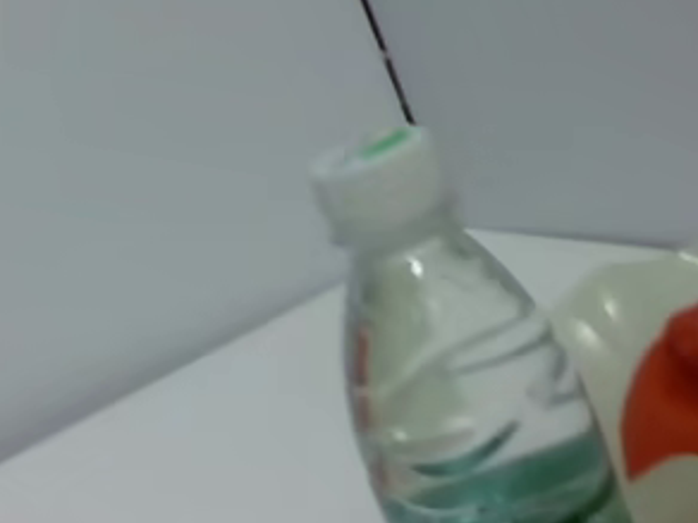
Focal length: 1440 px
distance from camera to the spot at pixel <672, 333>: 0.474 m.
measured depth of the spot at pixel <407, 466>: 0.352 m.
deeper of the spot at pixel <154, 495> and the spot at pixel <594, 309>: The spot at pixel <154, 495>.
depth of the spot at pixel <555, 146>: 0.807 m.
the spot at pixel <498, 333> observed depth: 0.352 m.
